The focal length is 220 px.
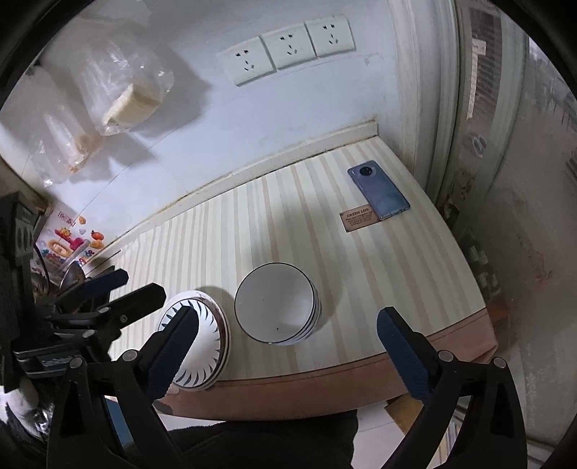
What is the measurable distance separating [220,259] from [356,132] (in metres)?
0.46

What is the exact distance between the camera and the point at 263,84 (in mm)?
376

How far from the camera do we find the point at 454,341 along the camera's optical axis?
0.26 meters

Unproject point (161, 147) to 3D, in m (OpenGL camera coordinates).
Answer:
(-0.307, 0.237, -0.442)

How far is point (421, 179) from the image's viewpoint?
48.8 centimetres

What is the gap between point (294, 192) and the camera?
1.667 feet

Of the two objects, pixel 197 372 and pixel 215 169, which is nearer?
pixel 197 372

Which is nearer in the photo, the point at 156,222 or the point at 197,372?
the point at 197,372

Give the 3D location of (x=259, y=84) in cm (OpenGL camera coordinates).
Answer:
(-5.9, 33.4, -37.4)

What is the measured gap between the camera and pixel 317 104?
1.432 feet

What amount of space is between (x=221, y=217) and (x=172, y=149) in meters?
0.22

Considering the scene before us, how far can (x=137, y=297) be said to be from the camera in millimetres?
119

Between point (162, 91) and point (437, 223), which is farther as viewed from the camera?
point (437, 223)

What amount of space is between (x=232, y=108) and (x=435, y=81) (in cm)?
42.2

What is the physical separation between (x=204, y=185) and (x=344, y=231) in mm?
401

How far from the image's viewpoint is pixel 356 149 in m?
0.51

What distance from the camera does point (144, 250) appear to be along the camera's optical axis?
62.0cm

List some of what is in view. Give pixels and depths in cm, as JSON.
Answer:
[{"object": "blue phone", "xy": [379, 194], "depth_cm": 42.5}, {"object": "small brown label", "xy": [358, 219], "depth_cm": 42.1}, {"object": "striped table", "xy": [379, 274], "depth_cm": 35.8}]
